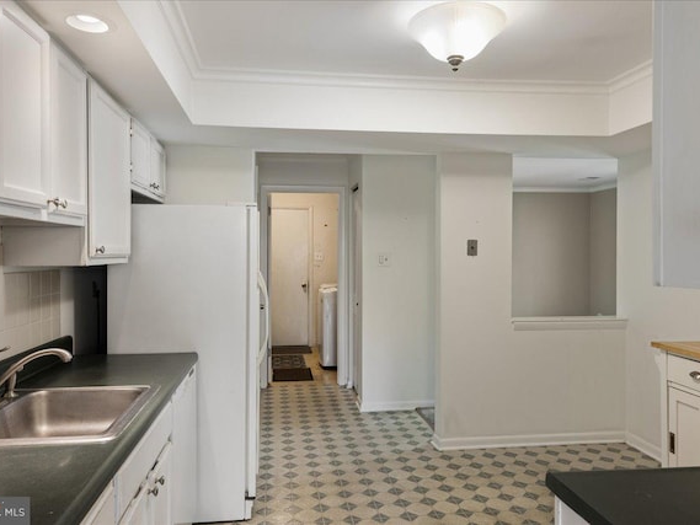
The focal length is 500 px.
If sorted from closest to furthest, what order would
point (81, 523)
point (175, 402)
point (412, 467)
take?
1. point (81, 523)
2. point (175, 402)
3. point (412, 467)

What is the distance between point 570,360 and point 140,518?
3.10 metres

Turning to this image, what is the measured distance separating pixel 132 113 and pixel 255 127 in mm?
642

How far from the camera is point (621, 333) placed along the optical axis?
3.69 meters

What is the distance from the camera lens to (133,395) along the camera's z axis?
190cm

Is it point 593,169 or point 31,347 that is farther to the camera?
point 593,169

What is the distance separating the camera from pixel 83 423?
1831 mm

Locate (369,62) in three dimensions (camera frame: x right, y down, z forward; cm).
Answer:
(10, -105, 259)

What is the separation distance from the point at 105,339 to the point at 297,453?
58.3 inches

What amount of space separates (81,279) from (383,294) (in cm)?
251

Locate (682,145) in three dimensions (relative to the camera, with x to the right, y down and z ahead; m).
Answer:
(0.47, -0.17, 0.71)

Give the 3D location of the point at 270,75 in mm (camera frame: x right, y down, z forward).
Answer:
(-447, -1043, 2754)

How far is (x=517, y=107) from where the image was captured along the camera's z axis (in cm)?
300

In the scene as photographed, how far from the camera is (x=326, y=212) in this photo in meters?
7.13

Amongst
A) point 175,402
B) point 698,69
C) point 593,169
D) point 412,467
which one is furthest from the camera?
point 593,169

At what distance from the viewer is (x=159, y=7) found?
1.88 metres

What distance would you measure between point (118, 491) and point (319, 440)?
246cm

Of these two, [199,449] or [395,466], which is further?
[395,466]

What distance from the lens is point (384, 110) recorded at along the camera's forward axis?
9.44 feet

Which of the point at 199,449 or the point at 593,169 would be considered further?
the point at 593,169

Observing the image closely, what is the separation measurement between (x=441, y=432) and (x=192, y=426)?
1847mm

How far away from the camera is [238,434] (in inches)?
101

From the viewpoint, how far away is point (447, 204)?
3504 millimetres
